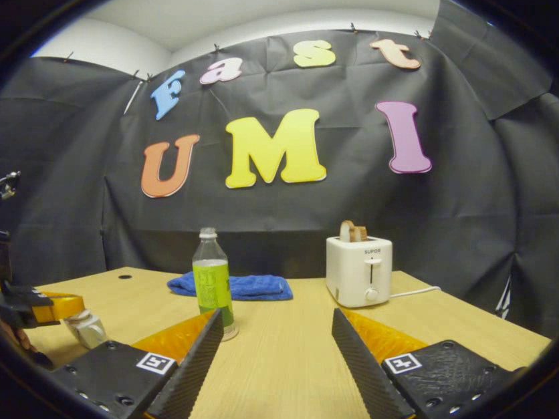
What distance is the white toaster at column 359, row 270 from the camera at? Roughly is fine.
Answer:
41 centimeters.
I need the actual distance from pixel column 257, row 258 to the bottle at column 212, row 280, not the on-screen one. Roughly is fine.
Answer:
40 centimeters.
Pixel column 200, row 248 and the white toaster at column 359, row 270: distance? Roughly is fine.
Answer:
32 centimeters.
